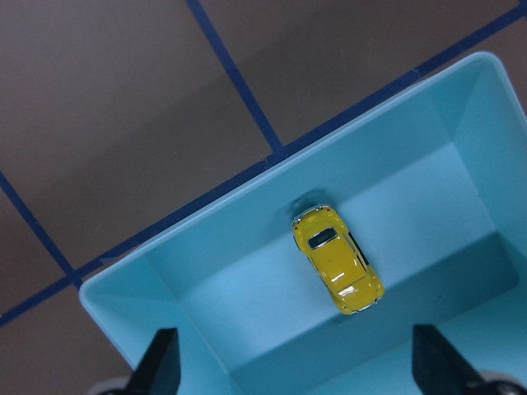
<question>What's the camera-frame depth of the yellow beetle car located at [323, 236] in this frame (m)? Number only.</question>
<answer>0.327</answer>
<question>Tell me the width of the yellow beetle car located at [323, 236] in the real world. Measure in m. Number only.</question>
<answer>0.042</answer>
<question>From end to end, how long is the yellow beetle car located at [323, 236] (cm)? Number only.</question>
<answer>10.5</answer>
